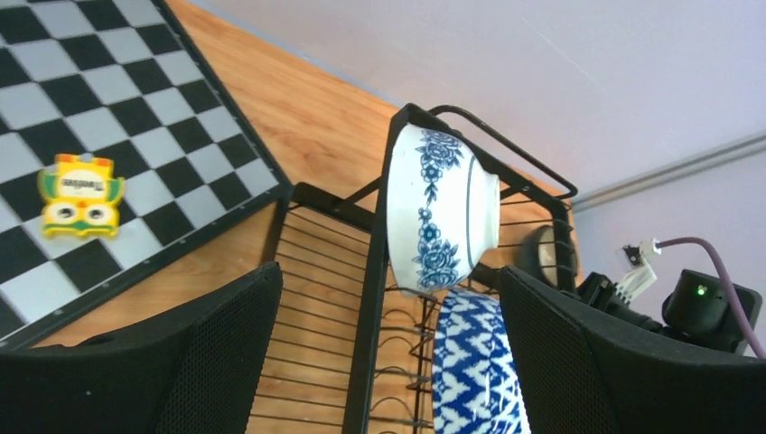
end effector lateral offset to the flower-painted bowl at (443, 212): Right by 2.9 cm
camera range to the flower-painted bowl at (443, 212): 21.8 cm
